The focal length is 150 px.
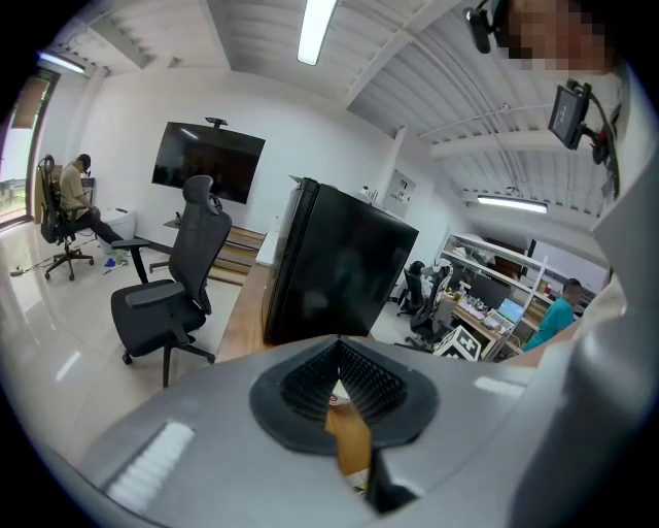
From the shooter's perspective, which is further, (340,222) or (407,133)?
(407,133)

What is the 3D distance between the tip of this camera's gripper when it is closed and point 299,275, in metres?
0.290

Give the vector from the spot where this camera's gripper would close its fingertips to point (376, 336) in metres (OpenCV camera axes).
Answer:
(0.560, 0.889, 1.720)

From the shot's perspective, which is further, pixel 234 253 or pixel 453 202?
pixel 453 202

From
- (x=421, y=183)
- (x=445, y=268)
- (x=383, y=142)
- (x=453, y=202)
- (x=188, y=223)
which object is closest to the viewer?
(x=188, y=223)

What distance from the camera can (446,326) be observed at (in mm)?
1220

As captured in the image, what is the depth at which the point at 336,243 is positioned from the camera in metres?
0.384

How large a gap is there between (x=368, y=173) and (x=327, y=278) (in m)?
2.148

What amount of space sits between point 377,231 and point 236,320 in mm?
538

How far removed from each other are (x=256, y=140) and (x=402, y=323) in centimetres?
315.8

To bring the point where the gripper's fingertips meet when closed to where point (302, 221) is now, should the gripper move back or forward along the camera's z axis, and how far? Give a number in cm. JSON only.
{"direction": "forward", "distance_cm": 23.3}

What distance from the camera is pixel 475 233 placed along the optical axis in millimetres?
3348

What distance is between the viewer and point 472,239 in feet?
8.256

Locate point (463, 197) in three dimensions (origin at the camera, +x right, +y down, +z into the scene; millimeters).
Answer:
(2958, -1465, 2707)

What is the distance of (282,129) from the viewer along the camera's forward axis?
1.543 m

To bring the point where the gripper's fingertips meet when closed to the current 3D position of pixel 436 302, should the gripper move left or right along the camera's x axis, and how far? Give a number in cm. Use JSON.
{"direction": "right", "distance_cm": 107.1}

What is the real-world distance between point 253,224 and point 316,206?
182.6cm

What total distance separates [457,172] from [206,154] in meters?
3.868

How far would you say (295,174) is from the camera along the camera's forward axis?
178.0cm

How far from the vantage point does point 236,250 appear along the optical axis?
70.80 inches

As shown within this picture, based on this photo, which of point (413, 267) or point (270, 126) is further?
point (413, 267)

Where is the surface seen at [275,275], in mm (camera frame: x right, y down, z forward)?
(-150, 35, 400)

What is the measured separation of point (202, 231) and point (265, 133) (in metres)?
1.663

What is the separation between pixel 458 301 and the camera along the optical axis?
1811mm

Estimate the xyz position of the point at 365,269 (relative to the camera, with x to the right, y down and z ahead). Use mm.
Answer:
(96, 20, 442)

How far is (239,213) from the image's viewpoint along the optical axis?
1.744 metres

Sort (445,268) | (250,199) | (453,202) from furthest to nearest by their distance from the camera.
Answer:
(453,202)
(250,199)
(445,268)
